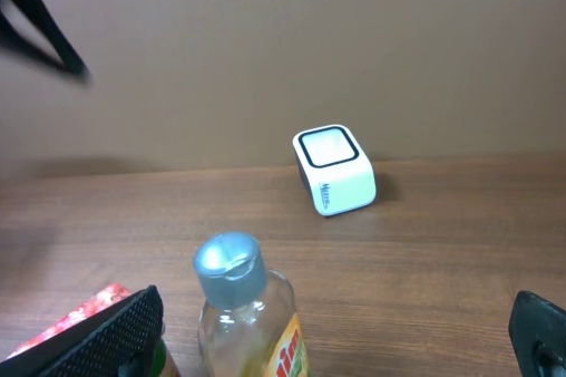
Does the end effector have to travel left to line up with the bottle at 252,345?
yes
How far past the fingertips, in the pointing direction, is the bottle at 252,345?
Close to 2.1 in.
